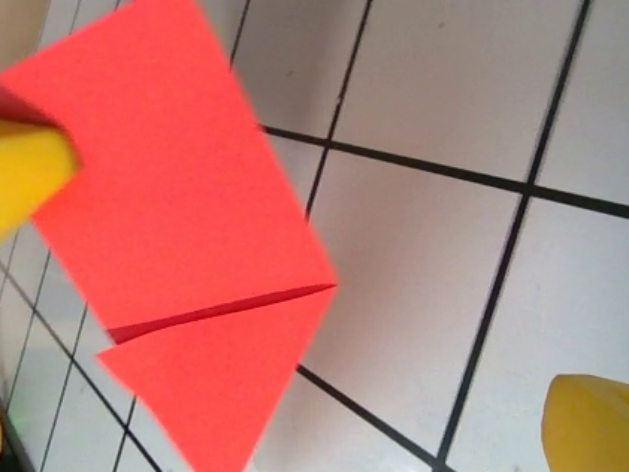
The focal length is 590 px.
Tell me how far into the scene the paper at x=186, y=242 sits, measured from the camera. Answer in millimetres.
~184 mm
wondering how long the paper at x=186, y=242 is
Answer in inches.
~5.5 in
